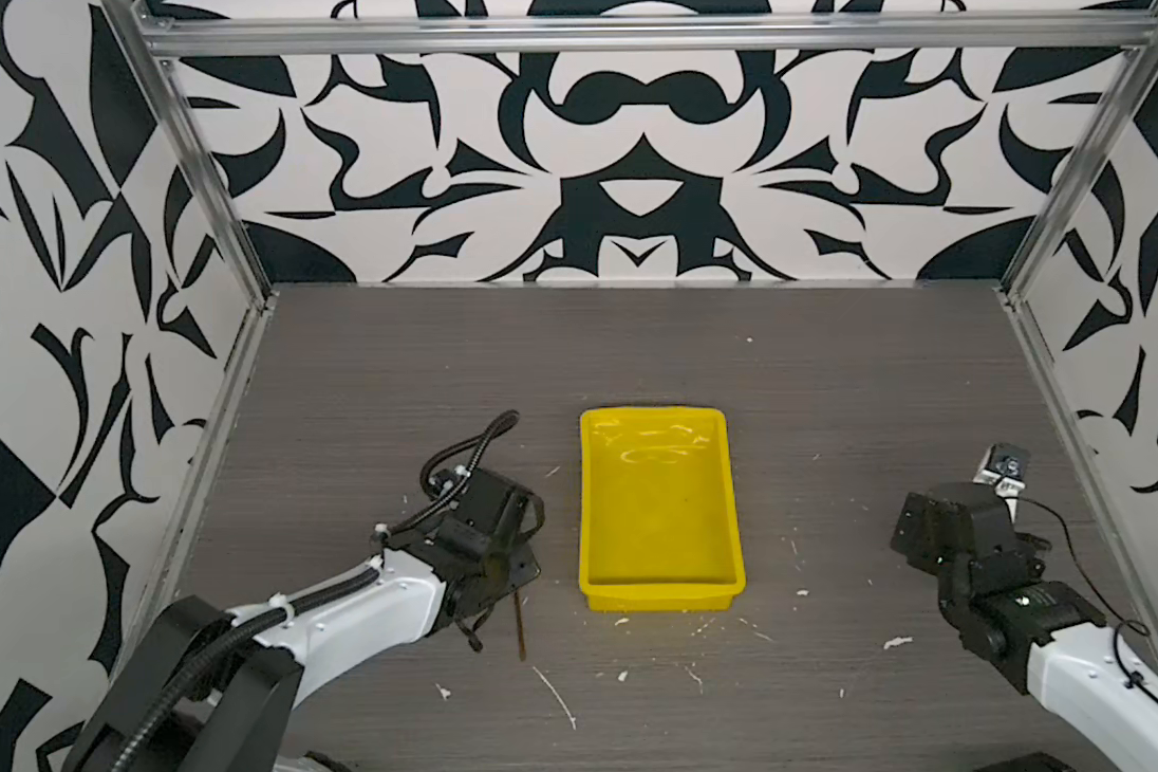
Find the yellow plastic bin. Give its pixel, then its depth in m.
(659, 525), 0.971 m
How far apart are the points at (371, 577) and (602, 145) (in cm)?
71.1
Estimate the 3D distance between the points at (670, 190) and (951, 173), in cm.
40.0
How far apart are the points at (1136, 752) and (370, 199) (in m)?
1.08
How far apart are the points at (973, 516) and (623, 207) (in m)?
0.70
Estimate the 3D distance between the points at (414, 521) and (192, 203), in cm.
67.1
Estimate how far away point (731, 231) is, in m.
1.22
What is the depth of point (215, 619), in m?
0.47
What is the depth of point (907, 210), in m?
1.18
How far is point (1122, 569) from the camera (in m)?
0.97
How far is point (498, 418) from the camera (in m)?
0.76
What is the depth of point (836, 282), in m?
1.28
